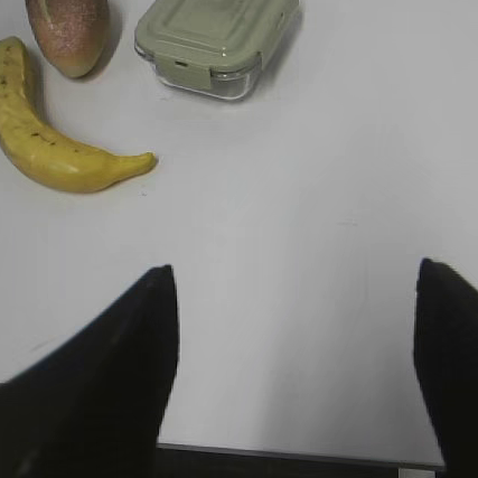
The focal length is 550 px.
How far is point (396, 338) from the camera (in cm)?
34.5
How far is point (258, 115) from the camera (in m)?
0.453
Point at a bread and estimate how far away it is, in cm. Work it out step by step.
Location: (71, 17)
Edges: (34, 35), (108, 9)
Size in pixels = sqrt((108 - 34)^2 + (35 - 9)^2) = 78 px
Actual size: about 6.3 cm
Depth = focal length * actual size / size in pixels = 550 * 6.3 / 78 = 44.4 cm
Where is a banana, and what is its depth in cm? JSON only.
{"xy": [35, 131], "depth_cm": 39.1}
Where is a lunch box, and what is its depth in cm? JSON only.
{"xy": [218, 19], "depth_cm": 43.1}
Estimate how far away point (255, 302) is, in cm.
35.8
